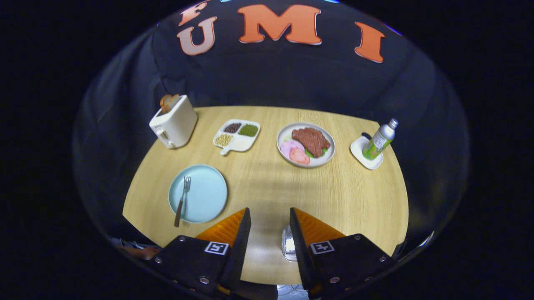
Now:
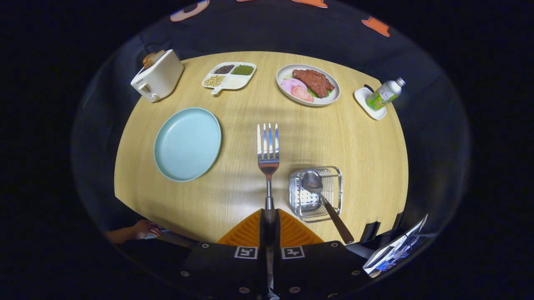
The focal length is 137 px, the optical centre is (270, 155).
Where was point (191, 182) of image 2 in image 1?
[199, 225]
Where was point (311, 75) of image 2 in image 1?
[308, 134]
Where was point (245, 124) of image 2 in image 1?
[248, 186]
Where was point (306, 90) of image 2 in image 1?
[303, 151]
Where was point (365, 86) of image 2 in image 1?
[363, 134]
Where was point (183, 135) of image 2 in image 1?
[194, 187]
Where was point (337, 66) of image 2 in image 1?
[336, 116]
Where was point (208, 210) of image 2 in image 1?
hidden
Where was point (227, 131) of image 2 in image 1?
[233, 189]
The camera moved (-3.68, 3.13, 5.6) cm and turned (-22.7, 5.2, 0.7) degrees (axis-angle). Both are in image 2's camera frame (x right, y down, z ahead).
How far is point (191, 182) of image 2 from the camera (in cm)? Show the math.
Match in image 1: (199, 225)
Lens distortion: too large to triangulate
Depth by eye ≈ 29.4 cm
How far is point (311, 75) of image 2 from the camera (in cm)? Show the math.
Match in image 1: (308, 134)
Lens distortion: too large to triangulate
Depth by eye ≈ 34.1 cm
